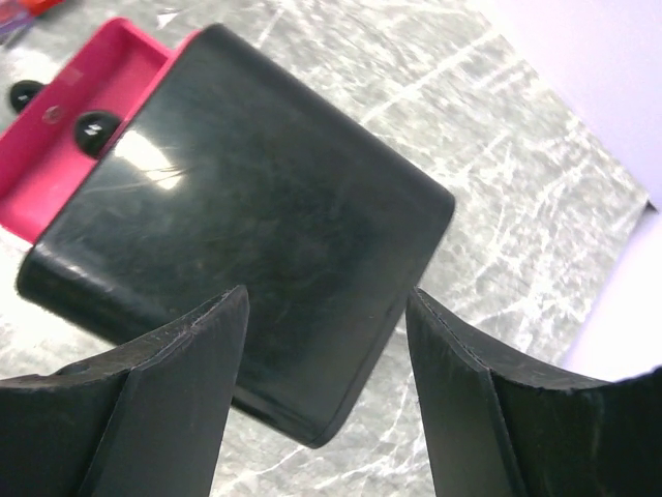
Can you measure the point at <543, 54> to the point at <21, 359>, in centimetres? 65.5 cm.
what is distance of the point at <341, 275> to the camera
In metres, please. 0.239 m.
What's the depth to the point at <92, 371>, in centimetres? 7.3 cm.
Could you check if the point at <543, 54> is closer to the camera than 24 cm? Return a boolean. False
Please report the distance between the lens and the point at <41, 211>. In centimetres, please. 29.3 cm.
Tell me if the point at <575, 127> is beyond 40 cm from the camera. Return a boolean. True
